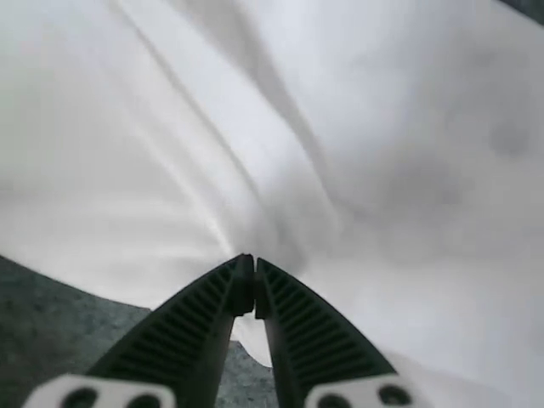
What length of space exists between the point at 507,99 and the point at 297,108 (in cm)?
6.0

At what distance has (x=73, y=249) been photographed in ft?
0.420

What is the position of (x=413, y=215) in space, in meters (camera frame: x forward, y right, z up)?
(0.127, 0.044, -0.004)

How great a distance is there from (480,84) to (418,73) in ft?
0.058

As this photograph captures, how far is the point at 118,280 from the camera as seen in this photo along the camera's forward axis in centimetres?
13.3

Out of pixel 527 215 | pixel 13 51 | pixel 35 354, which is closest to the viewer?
pixel 13 51

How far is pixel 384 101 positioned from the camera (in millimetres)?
113

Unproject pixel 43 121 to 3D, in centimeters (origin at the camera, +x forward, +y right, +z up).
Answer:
(11.1, -6.8, 2.4)

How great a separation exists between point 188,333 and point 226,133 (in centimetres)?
5.9

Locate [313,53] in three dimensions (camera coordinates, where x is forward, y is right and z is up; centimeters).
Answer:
(10.8, 0.9, 4.2)

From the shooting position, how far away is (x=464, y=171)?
0.120 meters

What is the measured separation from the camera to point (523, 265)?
0.132 metres

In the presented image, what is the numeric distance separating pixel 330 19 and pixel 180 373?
95mm

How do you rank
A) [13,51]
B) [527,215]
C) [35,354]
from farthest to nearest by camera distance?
[35,354], [527,215], [13,51]

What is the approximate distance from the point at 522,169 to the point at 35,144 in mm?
147

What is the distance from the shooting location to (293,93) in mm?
113

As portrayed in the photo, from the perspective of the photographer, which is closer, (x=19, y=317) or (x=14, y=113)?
(x=14, y=113)

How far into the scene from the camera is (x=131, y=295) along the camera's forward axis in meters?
0.135

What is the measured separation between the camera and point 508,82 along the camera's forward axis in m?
0.108

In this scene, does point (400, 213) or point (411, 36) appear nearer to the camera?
point (411, 36)

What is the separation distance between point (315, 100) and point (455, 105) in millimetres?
40

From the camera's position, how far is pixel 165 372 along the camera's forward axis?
8.1cm

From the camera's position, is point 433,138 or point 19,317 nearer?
point 433,138
